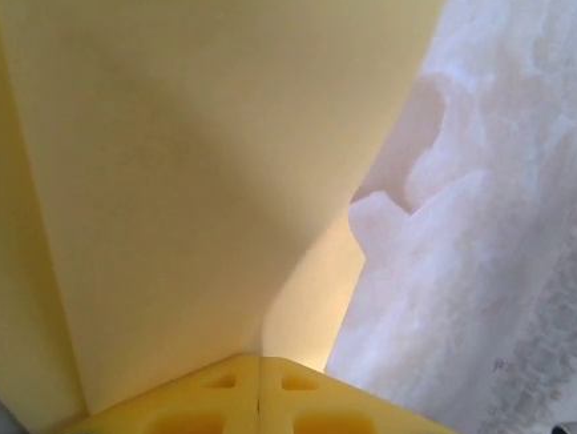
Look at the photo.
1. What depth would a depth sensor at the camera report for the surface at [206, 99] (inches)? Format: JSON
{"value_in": 2.5}
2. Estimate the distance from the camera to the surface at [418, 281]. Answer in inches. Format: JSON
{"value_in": 5.2}
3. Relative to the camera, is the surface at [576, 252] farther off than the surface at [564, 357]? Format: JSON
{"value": false}
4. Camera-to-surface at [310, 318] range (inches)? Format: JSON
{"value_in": 4.0}
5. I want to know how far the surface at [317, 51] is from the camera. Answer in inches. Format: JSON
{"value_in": 2.9}
